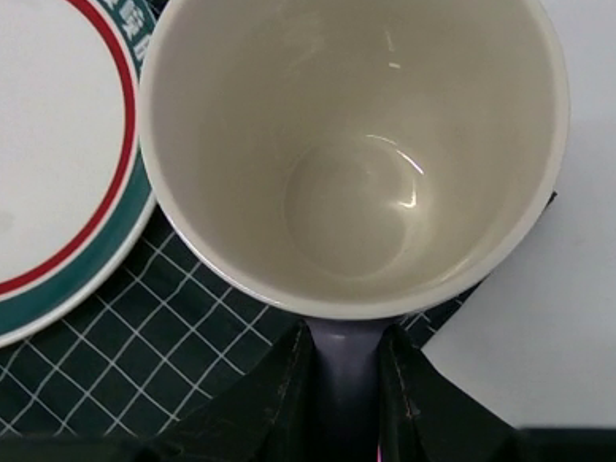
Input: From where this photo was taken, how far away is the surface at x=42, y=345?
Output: Approx. 267 millimetres.
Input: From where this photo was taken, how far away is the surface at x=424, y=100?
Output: Approx. 151 millimetres.
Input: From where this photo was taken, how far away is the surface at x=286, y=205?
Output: Approx. 168 millimetres.
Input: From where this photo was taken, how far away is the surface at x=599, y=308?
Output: Approx. 258 millimetres.
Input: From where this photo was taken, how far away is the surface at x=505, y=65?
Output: Approx. 123 millimetres.
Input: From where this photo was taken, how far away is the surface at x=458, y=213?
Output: Approx. 148 millimetres.
